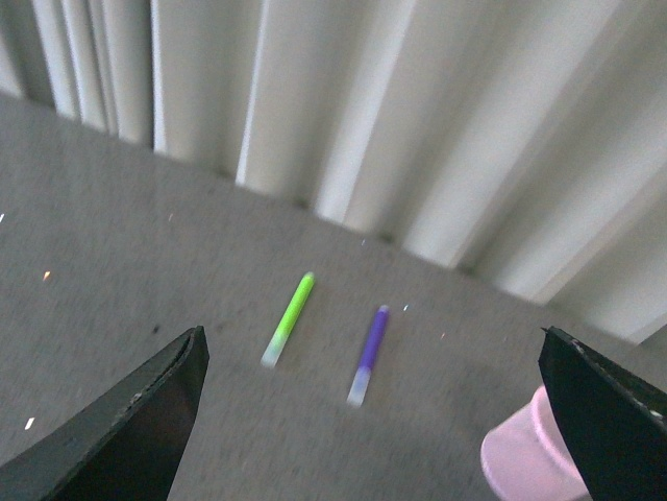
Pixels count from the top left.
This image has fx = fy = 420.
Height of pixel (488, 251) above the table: 0.028 m.
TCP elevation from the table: 0.297 m.
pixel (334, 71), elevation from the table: 0.202 m.
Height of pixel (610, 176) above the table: 0.213 m.
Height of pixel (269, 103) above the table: 0.144 m.
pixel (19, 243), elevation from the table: 0.000 m.
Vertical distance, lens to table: 0.376 m.
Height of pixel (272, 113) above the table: 0.131 m.
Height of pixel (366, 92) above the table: 0.204 m.
